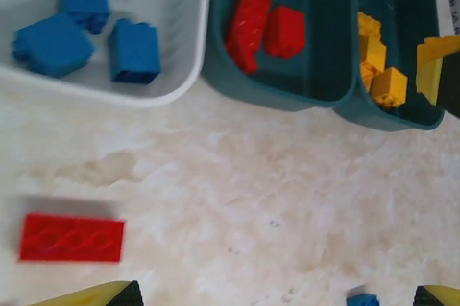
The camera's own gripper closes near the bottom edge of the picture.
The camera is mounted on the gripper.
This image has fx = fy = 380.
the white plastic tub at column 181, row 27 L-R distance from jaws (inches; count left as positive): 3.2
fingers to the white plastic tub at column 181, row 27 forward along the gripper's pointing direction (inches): 10.4
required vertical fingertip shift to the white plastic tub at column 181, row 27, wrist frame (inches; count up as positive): 1.4
